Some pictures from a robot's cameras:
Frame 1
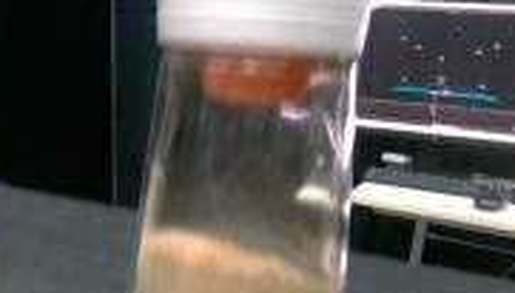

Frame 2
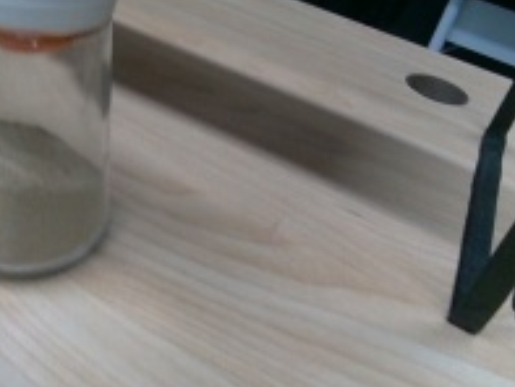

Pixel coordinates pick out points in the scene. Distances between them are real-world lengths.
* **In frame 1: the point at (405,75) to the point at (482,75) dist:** 0.22m
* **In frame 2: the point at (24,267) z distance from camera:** 0.19m
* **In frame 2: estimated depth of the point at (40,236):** 0.19m
